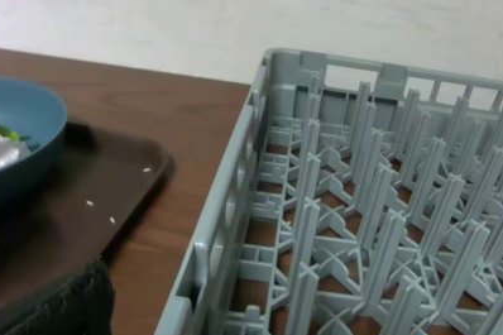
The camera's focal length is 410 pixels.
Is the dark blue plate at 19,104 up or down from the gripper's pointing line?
Down.
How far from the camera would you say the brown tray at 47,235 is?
Approx. 31.2 cm.
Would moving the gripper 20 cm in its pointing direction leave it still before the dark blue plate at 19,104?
Yes.
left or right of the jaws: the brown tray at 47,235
Left.
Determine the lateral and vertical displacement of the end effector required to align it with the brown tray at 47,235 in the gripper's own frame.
Left 19.9 cm; down 12.2 cm.
